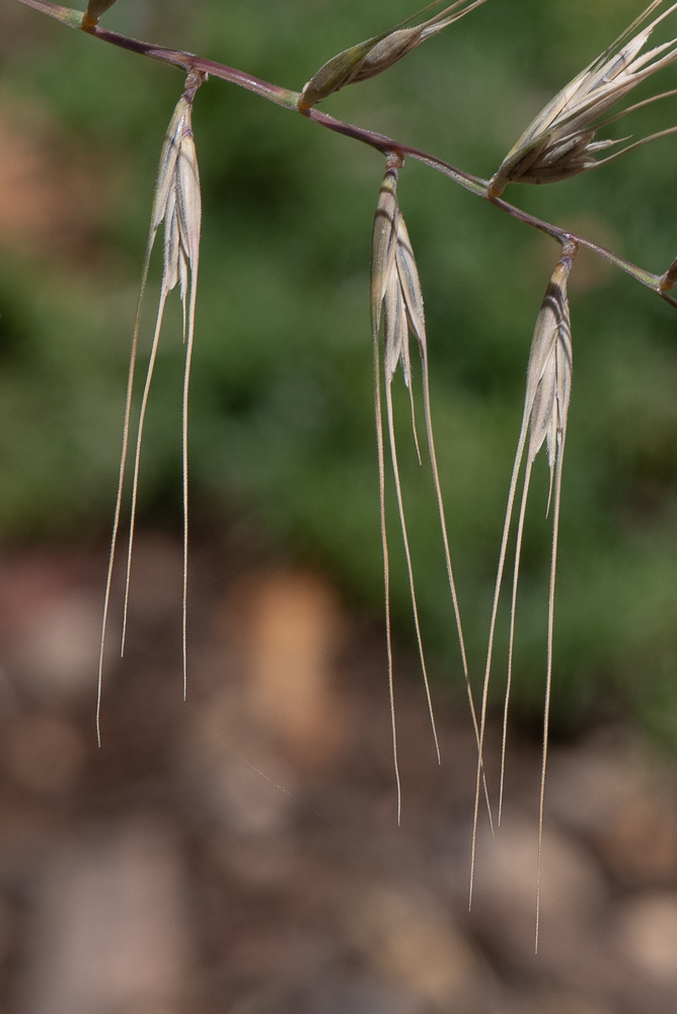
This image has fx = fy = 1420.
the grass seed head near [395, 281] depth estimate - 62 millimeters
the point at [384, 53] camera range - 59 millimeters
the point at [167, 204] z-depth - 61 millimeters
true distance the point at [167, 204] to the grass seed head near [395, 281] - 10 millimeters
